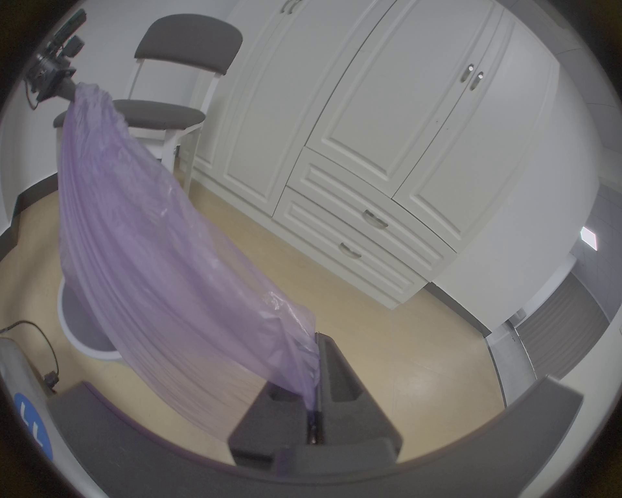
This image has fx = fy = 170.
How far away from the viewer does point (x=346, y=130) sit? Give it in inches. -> 21.0in
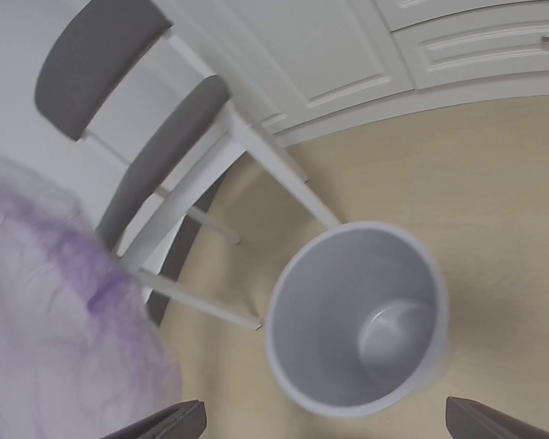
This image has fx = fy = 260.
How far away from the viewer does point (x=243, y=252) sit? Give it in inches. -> 35.7in
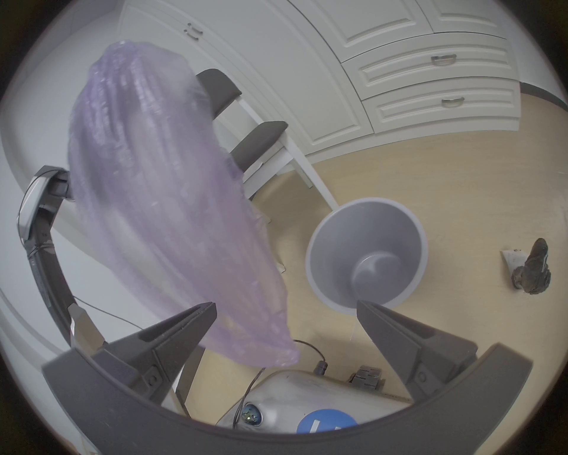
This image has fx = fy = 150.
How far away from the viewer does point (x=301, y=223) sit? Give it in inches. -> 29.6in
